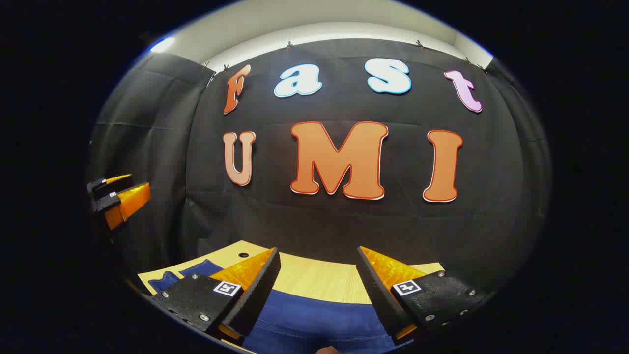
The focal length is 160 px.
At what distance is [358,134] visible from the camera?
0.538m

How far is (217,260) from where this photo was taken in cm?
56.6

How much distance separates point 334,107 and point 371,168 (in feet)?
0.994

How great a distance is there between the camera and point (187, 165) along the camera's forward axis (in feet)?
2.436

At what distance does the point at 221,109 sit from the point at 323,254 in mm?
1043

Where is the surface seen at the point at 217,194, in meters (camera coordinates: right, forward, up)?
(-0.582, 0.799, -0.094)

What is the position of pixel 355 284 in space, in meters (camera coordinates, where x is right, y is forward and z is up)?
(0.157, 0.479, -0.462)

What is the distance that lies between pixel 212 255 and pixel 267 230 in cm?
35.9

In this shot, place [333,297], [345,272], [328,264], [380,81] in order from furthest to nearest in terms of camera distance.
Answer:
[328,264] → [345,272] → [380,81] → [333,297]

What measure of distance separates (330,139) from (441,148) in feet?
1.454

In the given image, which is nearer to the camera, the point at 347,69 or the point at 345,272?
the point at 347,69

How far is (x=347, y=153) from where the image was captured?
1.836ft

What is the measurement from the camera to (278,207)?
0.689 metres

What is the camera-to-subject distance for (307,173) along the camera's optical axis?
61.4cm

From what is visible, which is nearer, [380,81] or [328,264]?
[380,81]

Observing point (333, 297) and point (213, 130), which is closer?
point (333, 297)

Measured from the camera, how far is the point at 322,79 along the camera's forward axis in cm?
54.1

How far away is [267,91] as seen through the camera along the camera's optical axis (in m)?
0.615

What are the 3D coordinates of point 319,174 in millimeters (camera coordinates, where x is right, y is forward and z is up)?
(14, 603, 27)

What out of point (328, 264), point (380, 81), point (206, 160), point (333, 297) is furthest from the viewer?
point (206, 160)

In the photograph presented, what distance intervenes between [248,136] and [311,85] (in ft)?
1.290

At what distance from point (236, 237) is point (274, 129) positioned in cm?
75.7

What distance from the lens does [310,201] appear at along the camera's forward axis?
2.086 ft
